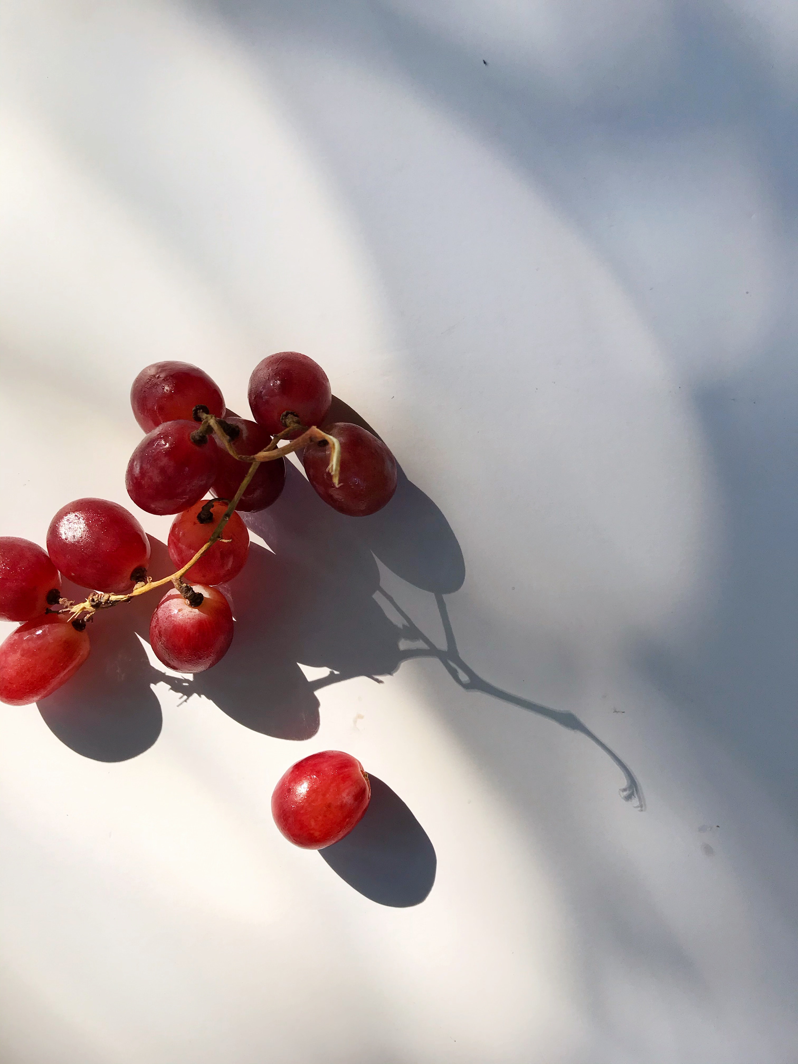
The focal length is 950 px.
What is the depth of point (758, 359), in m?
0.229
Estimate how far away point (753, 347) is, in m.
0.229
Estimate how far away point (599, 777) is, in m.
0.229
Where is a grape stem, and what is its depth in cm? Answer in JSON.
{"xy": [254, 465], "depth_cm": 18.5}
